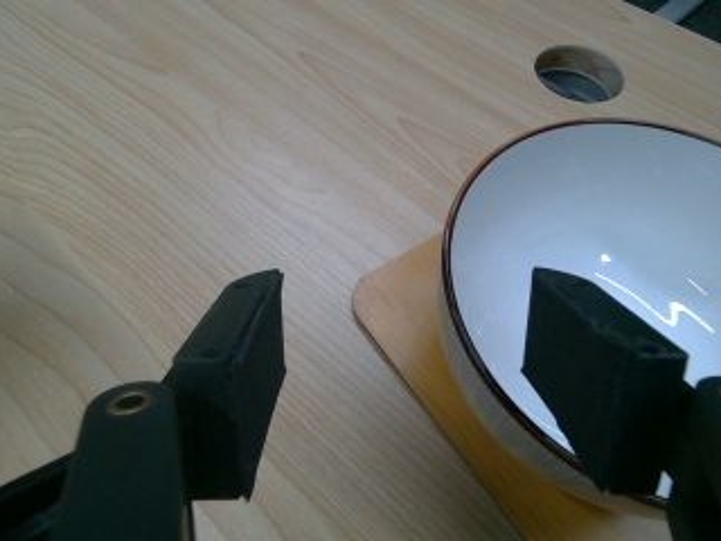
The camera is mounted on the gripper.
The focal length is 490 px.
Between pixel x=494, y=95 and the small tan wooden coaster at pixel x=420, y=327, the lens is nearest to the small tan wooden coaster at pixel x=420, y=327.
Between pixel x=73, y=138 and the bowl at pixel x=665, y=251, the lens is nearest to the bowl at pixel x=665, y=251.
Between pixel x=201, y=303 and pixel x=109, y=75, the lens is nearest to pixel x=201, y=303.
